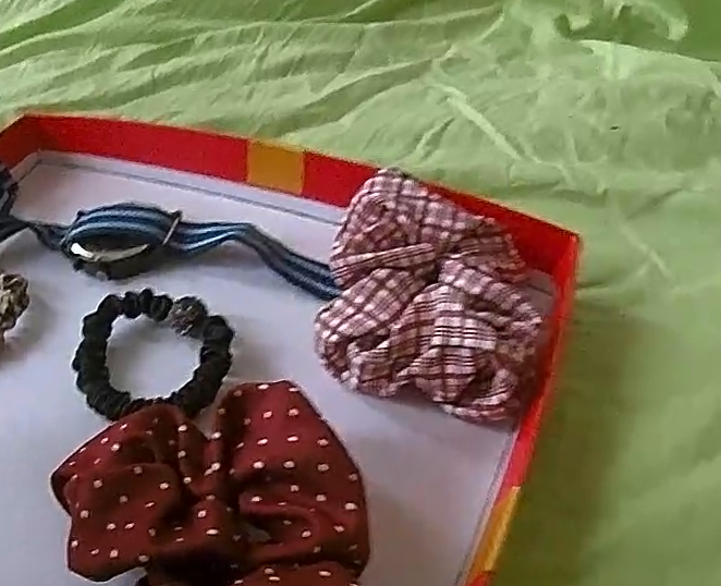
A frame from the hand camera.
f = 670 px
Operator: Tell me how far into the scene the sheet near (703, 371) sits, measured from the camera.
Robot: 225 millimeters
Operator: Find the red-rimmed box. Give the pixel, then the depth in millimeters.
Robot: (158, 137), 289 millimeters
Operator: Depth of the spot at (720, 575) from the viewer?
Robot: 167 millimeters
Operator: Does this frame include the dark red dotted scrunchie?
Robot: yes
